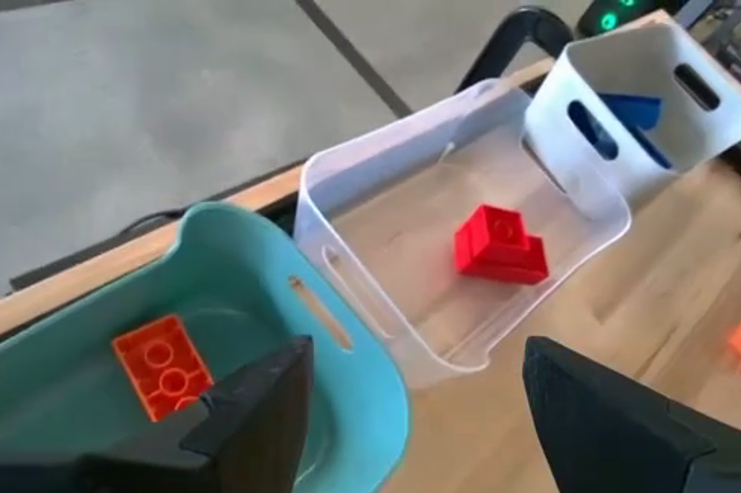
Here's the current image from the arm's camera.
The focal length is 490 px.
In the gripper's camera frame, the direction toward the blue block at <633, 112> is up.
Measured at the fingertips, my distance to the red block at <503, 246> is 22 centimeters.
The forward offset of the blue block at <633, 112> from the gripper's fingertips along the gripper's pointing direction is 39 centimeters.
The blue block at <633, 112> is positioned to the gripper's right.
